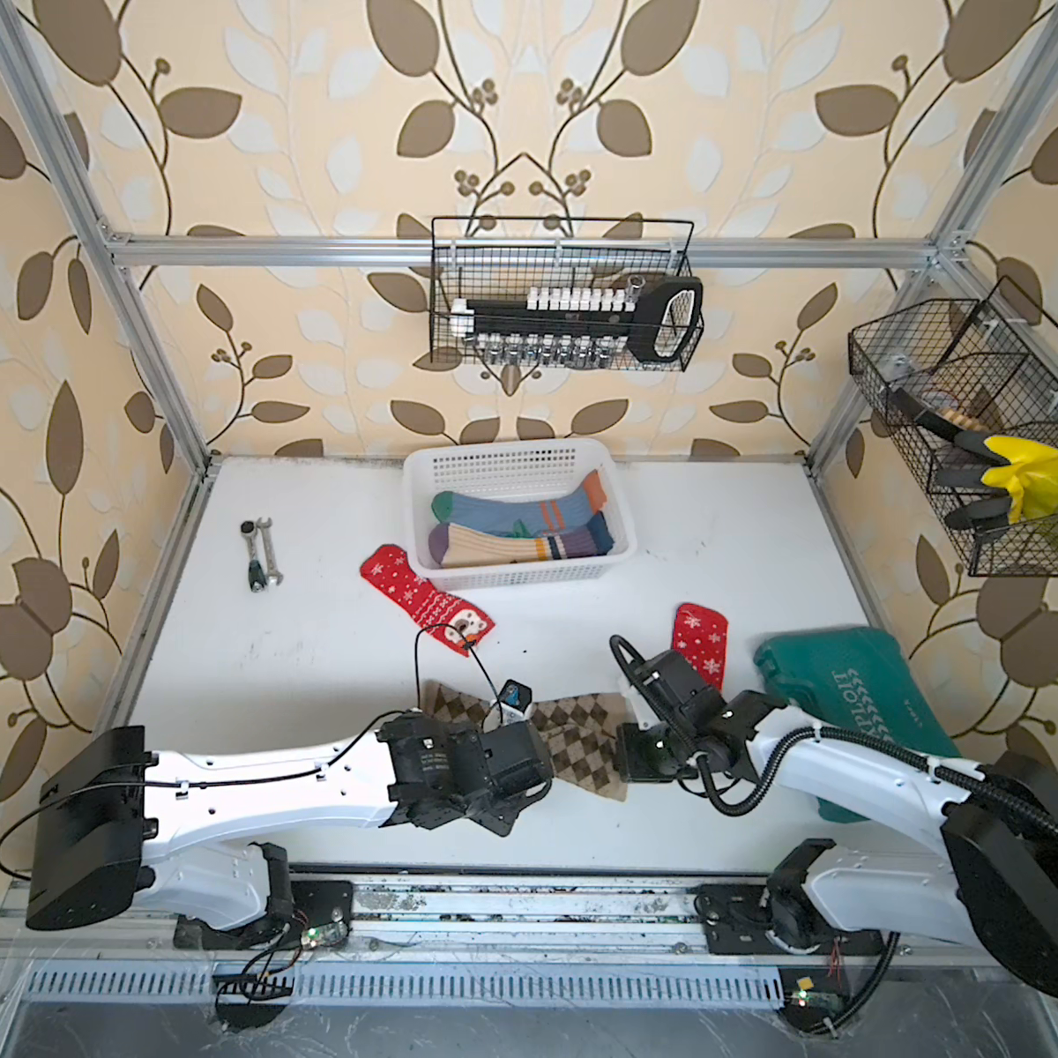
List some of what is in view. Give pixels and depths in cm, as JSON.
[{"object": "blue striped sock", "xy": [588, 496], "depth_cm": 110.1}, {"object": "white plastic basket", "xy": [477, 514], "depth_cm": 112.5}, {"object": "yellow rubber glove", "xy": [1045, 481], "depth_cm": 69.8}, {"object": "black tool in basket", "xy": [990, 509], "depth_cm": 64.7}, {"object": "black socket set holder", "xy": [662, 316], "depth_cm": 85.2}, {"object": "silver wrench", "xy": [264, 525], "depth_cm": 113.1}]
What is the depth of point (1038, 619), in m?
0.79
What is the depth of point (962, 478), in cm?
66.3
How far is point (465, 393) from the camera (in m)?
1.16
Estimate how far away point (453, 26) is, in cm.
75.3
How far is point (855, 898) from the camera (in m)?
0.59
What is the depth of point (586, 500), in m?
1.10
